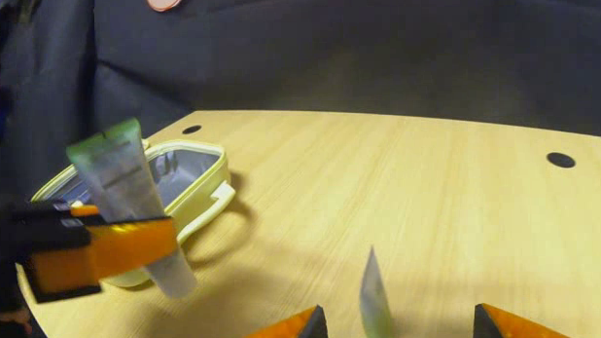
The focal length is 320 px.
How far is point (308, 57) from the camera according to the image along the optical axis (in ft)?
2.07

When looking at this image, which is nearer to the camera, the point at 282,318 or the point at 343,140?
the point at 282,318

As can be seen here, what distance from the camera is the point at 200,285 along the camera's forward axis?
33.2cm

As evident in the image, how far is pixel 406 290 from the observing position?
10.73 inches

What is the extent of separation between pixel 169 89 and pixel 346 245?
2.649 ft

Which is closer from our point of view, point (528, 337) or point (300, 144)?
point (528, 337)

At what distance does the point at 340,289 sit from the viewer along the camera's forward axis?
0.29 metres

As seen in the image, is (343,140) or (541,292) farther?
(343,140)

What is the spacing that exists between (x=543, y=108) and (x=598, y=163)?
0.552ft

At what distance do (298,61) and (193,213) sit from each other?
0.43 meters

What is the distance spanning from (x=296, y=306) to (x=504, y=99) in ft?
1.78

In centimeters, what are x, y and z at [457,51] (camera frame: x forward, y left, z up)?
(47.9, -26.9, 24.9)

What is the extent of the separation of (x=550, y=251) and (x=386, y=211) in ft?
0.70

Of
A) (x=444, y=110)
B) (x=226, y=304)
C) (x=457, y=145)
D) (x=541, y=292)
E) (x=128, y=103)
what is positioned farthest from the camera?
(x=128, y=103)

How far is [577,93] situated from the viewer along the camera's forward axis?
0.40m

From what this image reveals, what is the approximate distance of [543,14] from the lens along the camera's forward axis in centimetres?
35.0

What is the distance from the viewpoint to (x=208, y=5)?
636mm

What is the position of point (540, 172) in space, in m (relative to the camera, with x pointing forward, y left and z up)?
(0.380, -0.364, -0.004)

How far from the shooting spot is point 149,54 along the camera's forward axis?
2.711 feet

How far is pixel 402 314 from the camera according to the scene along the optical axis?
0.817 feet

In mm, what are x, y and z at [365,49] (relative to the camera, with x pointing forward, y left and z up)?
(563, -113, 265)

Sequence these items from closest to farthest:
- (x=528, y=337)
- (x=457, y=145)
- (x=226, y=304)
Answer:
(x=528, y=337) → (x=226, y=304) → (x=457, y=145)

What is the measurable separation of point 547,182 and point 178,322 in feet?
1.76
